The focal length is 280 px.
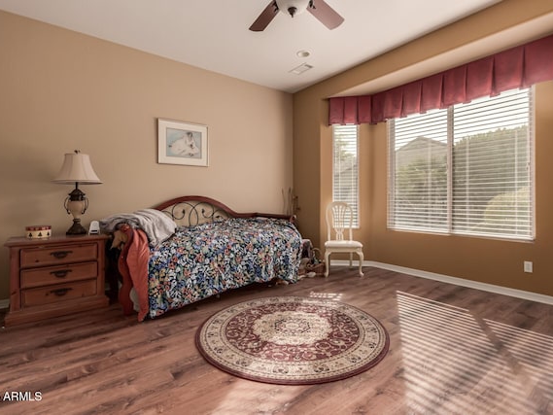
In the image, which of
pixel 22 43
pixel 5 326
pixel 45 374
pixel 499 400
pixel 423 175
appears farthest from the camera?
pixel 423 175

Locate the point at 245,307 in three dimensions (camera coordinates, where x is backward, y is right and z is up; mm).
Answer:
(-2549, -275, -896)

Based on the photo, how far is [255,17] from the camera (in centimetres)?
259

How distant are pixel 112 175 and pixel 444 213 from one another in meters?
3.78

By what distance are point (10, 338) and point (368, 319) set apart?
8.42ft

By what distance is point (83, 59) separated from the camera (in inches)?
113

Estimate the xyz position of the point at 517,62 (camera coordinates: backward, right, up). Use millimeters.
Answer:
(-2631, 2288, 1373)

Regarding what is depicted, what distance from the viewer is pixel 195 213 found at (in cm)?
364

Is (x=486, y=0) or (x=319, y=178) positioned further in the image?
(x=319, y=178)

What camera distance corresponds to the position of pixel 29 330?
6.86 ft

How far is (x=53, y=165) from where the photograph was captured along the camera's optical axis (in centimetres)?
276

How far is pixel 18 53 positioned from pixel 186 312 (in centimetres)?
275

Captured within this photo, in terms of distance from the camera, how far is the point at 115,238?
2.46 metres

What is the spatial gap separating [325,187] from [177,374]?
300 cm

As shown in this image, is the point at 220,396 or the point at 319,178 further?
the point at 319,178

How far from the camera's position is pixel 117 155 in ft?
10.1

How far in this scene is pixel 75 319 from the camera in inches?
89.8

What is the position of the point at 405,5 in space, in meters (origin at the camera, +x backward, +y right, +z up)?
(-2.37, 1.10, 1.71)

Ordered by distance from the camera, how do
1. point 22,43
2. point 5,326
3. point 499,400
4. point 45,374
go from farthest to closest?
point 22,43, point 5,326, point 45,374, point 499,400

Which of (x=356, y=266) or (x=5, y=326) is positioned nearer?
(x=5, y=326)

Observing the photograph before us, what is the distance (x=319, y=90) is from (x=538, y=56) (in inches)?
92.9

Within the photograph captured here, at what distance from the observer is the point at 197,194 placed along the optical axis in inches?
144

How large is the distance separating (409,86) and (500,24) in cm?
117
